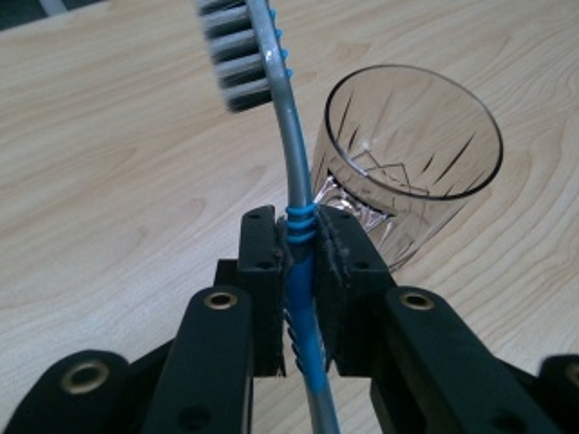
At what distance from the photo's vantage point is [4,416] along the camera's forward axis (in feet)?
0.585

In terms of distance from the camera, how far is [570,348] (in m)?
0.241

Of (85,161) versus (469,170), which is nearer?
(469,170)

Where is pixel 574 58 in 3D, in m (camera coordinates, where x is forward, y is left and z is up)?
(0.393, -0.268, 0.150)

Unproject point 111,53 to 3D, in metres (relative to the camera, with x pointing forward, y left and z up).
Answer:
(0.315, 0.149, 0.137)

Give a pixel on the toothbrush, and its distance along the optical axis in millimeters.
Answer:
(299, 245), 96 millimeters

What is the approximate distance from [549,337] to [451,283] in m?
0.061

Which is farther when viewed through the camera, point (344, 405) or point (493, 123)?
point (344, 405)

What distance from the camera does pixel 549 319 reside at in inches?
9.79

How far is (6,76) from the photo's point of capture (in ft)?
0.939

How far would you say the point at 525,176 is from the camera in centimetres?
30.6

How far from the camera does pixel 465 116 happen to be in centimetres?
19.5

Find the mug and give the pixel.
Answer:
(406, 163)

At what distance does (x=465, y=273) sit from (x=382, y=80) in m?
0.135

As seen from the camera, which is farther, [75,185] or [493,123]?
[75,185]

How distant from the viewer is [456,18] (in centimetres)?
40.3

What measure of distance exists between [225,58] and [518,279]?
24.4cm

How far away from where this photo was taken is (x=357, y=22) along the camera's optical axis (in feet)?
1.246

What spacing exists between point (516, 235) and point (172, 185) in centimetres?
23.4
